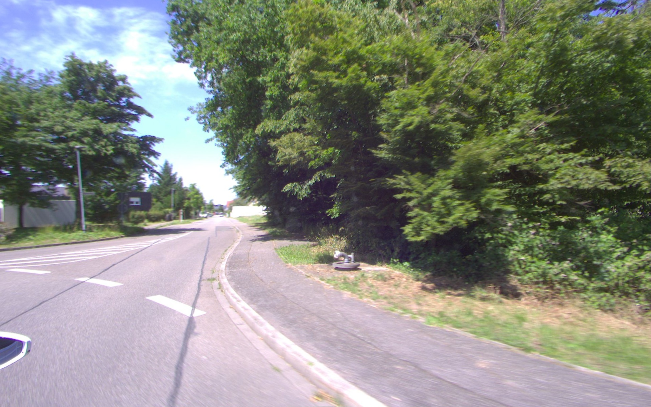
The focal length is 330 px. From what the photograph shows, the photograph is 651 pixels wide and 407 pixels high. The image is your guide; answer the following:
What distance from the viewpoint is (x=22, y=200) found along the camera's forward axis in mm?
25430

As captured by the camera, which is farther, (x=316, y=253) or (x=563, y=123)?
(x=316, y=253)

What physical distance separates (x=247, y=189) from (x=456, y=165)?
954 inches

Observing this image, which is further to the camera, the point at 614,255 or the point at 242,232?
the point at 242,232

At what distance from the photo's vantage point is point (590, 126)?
23.4 ft

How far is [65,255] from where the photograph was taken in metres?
11.3

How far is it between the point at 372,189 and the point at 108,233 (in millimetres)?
18197

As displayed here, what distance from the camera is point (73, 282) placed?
716 cm

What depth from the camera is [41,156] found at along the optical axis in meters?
24.1

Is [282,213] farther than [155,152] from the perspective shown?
No

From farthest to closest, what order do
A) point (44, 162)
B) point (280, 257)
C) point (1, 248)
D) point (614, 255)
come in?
point (44, 162)
point (1, 248)
point (280, 257)
point (614, 255)

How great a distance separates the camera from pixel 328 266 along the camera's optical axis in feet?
27.2

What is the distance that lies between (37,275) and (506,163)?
10.6 meters

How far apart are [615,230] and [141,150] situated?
76.6ft

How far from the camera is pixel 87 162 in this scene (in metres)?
22.1

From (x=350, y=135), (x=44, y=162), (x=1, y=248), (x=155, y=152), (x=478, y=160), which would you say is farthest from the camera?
(x=155, y=152)

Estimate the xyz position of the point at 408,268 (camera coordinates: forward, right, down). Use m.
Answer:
(7.62, 1.89, 1.30)

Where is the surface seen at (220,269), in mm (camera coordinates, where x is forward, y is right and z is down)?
(8310, -2620, 1428)

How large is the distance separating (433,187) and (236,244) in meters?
10.9

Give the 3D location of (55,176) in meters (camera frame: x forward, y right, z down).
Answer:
(24.02, -19.51, -2.32)

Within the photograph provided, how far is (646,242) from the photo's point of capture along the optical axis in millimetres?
7159

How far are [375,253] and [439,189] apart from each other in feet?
13.3

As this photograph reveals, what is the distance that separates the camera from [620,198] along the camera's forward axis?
875cm
